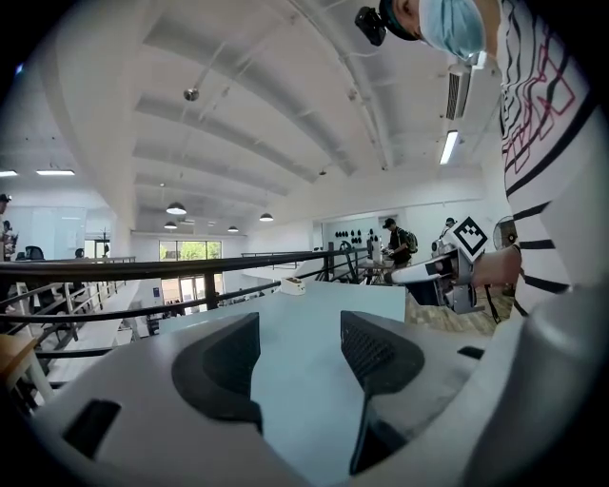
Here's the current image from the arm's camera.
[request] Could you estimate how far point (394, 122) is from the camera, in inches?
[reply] 79.6 in
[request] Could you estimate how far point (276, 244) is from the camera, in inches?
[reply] 232.8 in
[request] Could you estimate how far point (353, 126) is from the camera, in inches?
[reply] 95.4 in
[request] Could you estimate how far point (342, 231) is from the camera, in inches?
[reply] 231.2 in
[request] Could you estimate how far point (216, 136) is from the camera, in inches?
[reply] 89.5 in
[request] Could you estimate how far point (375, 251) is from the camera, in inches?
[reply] 205.8 in
